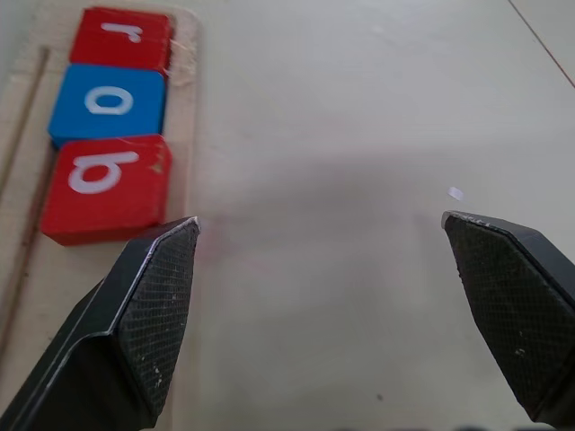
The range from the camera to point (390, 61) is 16 centimeters.
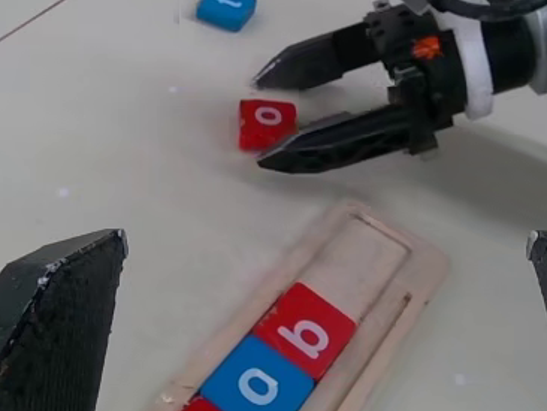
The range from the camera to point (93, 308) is 9 centimeters.
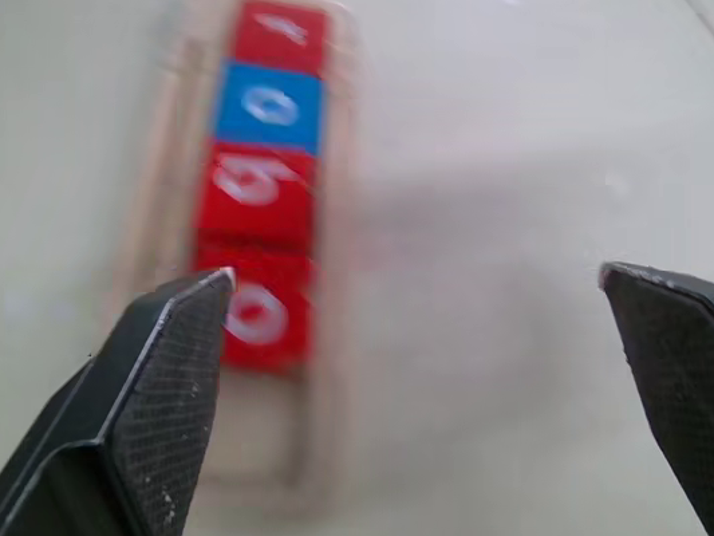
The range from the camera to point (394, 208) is 16 centimeters.
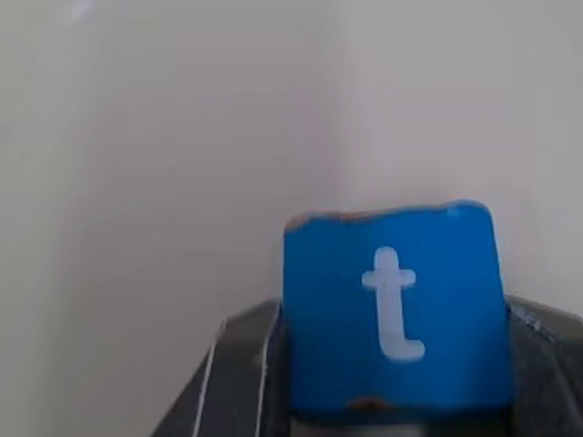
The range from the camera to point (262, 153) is 12 centimeters.
